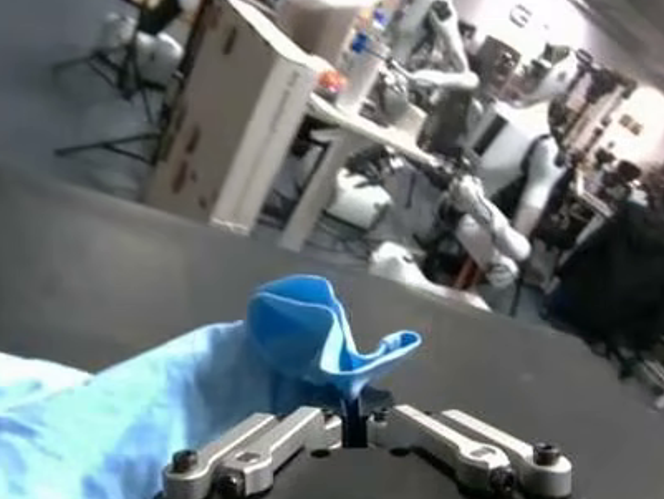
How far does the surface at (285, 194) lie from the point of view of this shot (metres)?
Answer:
Roughly 3.004m.
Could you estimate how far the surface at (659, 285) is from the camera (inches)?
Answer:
Estimated at 107.2in.
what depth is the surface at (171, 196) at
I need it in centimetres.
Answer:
I'd estimate 167.9cm.
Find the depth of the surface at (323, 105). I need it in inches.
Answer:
It's about 54.9in away.
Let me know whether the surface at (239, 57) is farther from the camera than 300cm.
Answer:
nope
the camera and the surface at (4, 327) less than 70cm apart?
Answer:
yep
